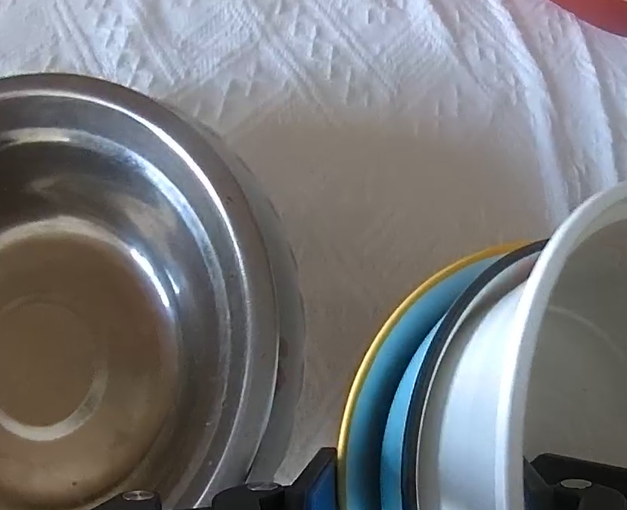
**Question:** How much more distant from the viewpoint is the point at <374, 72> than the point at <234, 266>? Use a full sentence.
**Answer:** Seen from the camera, the point at <374, 72> lies further off than the point at <234, 266> by about 108 millimeters.

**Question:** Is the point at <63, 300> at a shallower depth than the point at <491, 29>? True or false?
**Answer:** true

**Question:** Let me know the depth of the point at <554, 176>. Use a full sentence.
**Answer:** The depth of the point at <554, 176> is 271 millimeters.

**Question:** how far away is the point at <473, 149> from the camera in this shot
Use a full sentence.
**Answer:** The estimated depth of the point at <473, 149> from the camera is 267 millimeters.

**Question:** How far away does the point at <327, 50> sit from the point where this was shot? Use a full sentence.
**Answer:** The z-distance from the camera to the point at <327, 50> is 274 millimeters.

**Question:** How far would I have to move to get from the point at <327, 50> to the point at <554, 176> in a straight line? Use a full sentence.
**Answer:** The direct distance between the point at <327, 50> and the point at <554, 176> works out to 132 millimeters.

